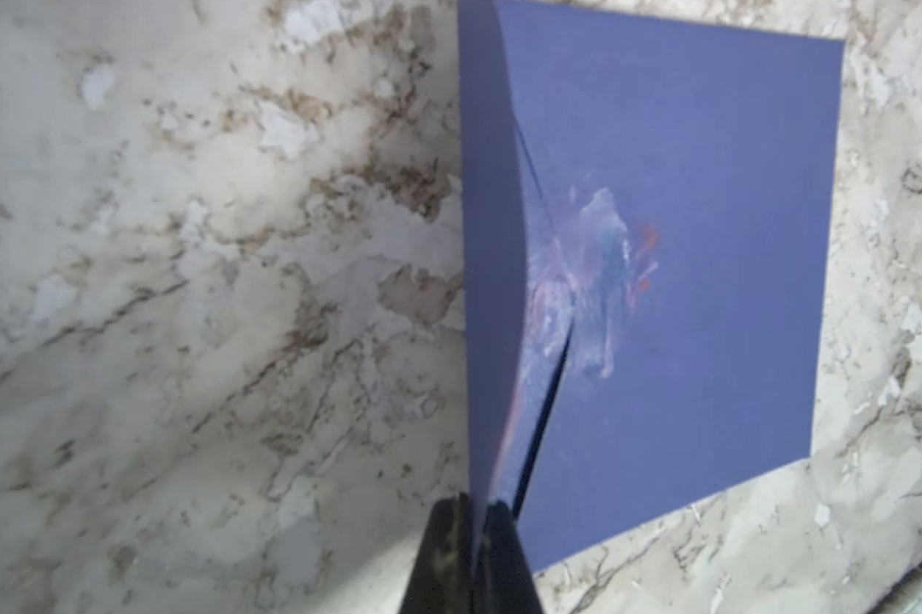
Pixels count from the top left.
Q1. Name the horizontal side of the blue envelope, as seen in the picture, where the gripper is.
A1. Left.

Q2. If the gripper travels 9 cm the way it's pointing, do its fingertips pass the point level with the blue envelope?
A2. Yep.

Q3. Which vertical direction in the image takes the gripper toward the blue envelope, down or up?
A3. Up.

